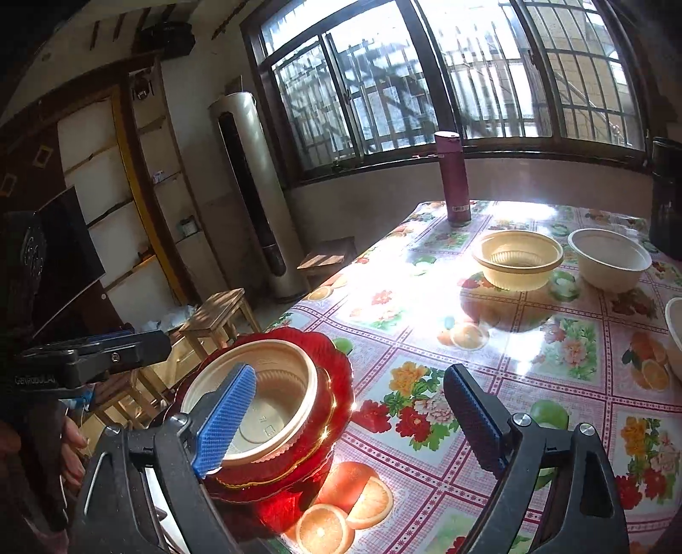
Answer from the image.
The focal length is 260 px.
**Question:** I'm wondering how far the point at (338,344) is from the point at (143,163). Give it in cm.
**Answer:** about 198.6 cm

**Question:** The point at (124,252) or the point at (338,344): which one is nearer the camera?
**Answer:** the point at (338,344)

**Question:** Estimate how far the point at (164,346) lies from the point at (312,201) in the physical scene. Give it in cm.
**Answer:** about 194.3 cm

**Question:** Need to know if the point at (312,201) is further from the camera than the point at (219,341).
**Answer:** yes

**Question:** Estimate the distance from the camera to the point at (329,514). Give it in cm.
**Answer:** about 14.3 cm

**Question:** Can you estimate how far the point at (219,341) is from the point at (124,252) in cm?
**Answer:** about 112.8 cm

